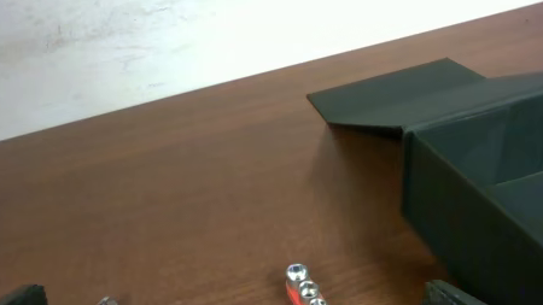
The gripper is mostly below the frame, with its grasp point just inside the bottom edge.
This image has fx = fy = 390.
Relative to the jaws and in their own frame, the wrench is 10 centimetres to the left, 15 centimetres down and 15 centimetres forward.
